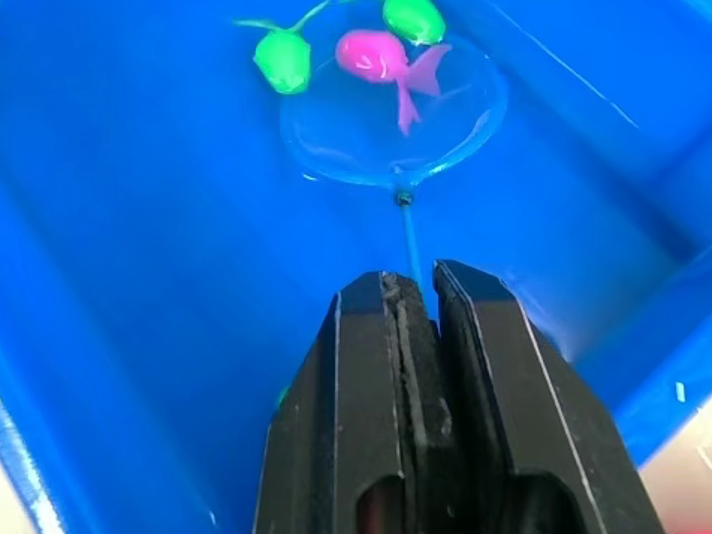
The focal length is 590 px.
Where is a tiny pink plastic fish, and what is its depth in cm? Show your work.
Location: (373, 56)
Endpoints: (344, 69), (439, 92)
Apparent span = sqrt((439 - 344)**2 + (92 - 69)**2) = 98 px
Actual span ~ 3.3 cm
Depth = focal length * actual span / apparent span = 590 * 3.3 / 98 = 19.9 cm
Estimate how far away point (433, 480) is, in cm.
6.0
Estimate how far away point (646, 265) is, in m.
0.18
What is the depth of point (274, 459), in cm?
6.0
